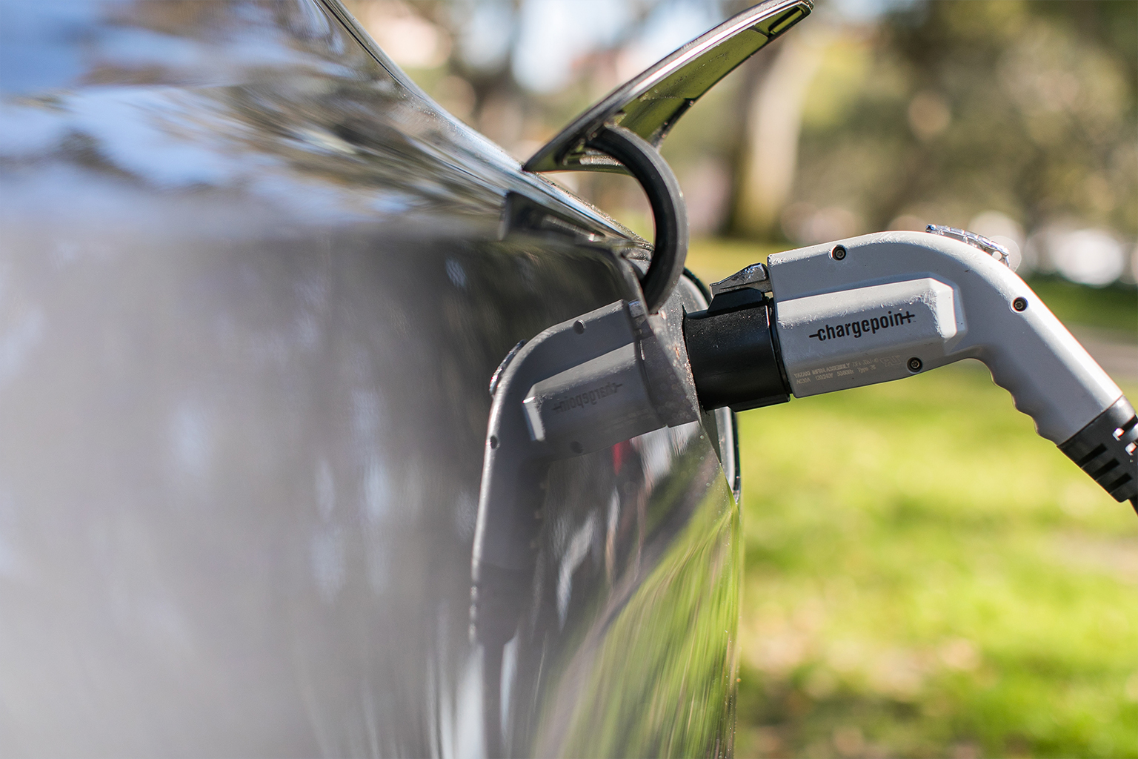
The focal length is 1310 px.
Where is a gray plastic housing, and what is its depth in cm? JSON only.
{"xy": [927, 325], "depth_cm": 54.3}
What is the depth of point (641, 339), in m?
0.502
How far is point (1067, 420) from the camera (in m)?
0.585
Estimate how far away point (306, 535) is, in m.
0.441
